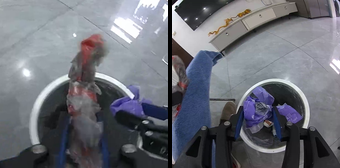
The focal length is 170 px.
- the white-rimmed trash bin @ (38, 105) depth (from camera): 32.7 cm.
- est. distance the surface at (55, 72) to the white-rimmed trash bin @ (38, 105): 33.9 cm.
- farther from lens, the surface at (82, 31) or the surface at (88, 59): The surface at (82, 31).
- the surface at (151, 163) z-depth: 6.8 cm.
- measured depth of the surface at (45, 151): 7.8 cm.
